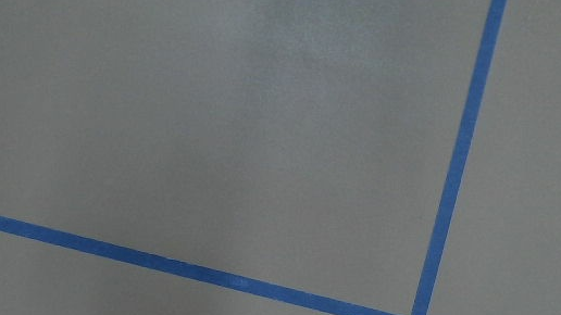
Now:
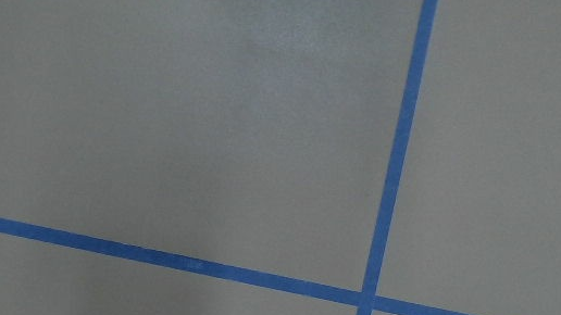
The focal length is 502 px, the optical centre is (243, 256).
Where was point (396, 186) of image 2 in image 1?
[450, 209]
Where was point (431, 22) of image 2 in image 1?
[493, 39]
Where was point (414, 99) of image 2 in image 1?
[473, 119]
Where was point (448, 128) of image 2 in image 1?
[507, 151]
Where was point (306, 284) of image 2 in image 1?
[352, 307]
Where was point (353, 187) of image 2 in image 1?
[406, 209]
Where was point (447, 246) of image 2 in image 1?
[501, 273]
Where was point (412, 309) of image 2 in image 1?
out of view
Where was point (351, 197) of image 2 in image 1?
[403, 219]
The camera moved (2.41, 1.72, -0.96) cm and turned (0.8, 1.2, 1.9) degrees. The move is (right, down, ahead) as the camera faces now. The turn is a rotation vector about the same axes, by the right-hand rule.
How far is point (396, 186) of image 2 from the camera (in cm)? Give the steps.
In image 1: (450, 209)
Lens distortion: small
With the camera's turn undone = (450, 209) rotated by (-0.8, -1.2, -1.9) degrees = (436, 210)
Disparity in x = 436 - 396 = 40 px
Pixels from centre = 436 - 243 = 193 px
Depth = (focal length · move right - pixels from centre · move ahead) / disparity = (502 · 2.41 - 193 · (-0.96)) / 40 = (1209.82 - (-185.28)) / 40 = 1395.1 / 40 = 34.9 cm
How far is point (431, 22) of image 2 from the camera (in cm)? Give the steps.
In image 1: (493, 39)
Lens distortion: small
With the camera's turn undone = (493, 39) rotated by (-0.8, -1.2, -1.9) degrees = (472, 42)
Disparity in x = 472 - 431 = 41 px
Pixels from centre = 472 - 243 = 229 px
Depth = (focal length · move right - pixels from centre · move ahead) / disparity = (502 · 2.41 - 229 · (-0.96)) / 41 = (1209.82 - (-219.84)) / 41 = 1429.66 / 41 = 34.9 cm
